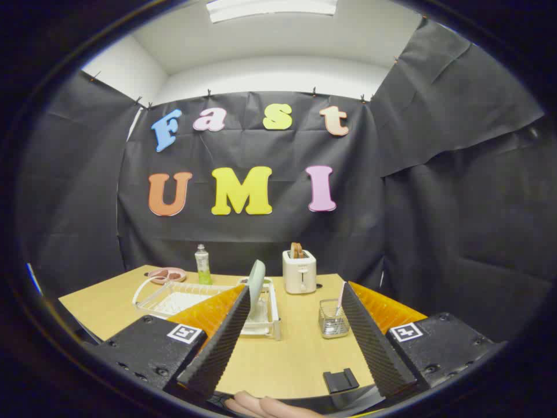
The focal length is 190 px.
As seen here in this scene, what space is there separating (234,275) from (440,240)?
1.079 meters

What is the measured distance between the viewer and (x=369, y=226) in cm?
104.4

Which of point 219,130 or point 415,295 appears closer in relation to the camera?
point 415,295

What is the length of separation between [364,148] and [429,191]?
2.016 ft

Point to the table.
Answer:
(292, 353)

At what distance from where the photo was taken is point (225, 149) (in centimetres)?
107.6

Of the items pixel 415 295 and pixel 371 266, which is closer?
pixel 415 295

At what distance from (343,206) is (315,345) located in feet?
2.947

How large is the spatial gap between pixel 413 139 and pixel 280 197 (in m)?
0.835

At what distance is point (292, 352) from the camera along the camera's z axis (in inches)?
12.25

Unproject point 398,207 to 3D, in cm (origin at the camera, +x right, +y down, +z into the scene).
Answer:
(66.6, -1.4, 88.6)

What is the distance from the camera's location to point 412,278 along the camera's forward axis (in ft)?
2.212

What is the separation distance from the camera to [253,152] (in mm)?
1083

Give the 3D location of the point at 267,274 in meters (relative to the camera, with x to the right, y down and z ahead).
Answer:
(-0.072, 0.430, 1.019)

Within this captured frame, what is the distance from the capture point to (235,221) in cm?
104.3

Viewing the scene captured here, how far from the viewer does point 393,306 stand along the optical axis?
0.283 feet

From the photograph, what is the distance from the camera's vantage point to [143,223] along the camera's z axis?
0.995m
